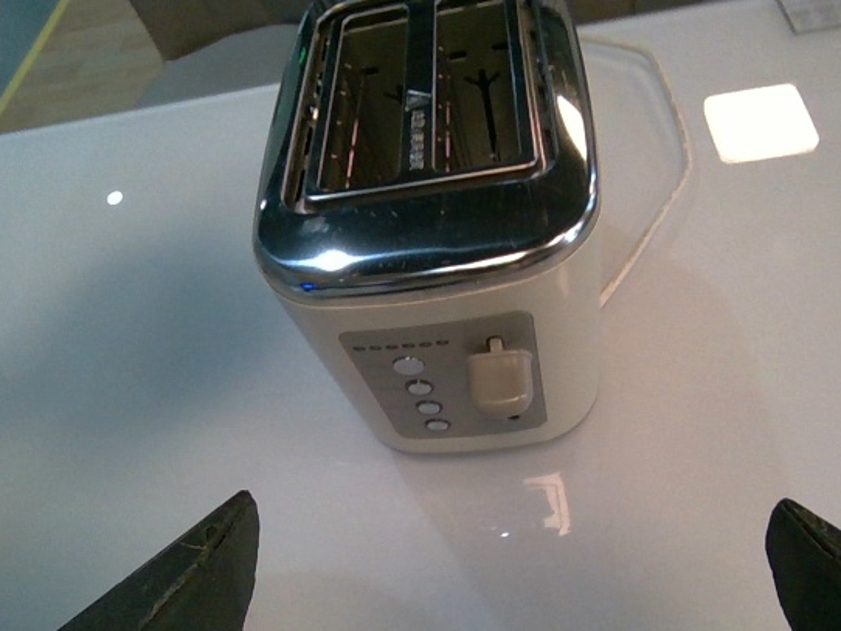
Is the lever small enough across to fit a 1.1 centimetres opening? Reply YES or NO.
NO
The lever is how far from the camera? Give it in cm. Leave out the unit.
26.4
